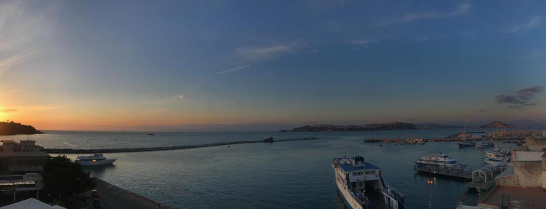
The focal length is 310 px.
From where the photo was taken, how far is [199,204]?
128 feet

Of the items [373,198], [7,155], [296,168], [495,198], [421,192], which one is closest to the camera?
[495,198]

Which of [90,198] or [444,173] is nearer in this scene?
[90,198]

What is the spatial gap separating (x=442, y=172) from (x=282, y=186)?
3232cm

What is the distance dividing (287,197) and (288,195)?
39.5 inches

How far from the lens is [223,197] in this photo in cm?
4257

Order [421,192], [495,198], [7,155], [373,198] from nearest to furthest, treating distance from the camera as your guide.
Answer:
[495,198]
[373,198]
[421,192]
[7,155]

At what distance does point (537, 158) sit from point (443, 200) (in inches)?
505

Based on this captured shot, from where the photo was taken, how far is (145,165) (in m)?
79.2

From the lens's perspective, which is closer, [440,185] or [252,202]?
[252,202]

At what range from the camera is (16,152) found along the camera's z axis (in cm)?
5210

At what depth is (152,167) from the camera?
7506 cm

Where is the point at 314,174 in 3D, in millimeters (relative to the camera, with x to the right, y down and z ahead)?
(7949, 13528, 59396)

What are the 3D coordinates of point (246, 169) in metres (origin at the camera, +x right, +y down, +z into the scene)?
(-5.75, 14.52, 69.63)

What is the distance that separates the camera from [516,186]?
2374 cm

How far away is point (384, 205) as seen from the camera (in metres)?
31.6

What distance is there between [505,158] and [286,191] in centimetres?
5399

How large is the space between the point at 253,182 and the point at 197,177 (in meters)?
12.4

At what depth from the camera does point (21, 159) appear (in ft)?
169

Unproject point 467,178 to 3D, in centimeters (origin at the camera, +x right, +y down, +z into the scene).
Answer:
(3454, 1313, 5398)

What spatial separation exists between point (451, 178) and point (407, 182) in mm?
10556

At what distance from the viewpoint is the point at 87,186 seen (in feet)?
106

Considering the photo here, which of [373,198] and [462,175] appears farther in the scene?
[462,175]
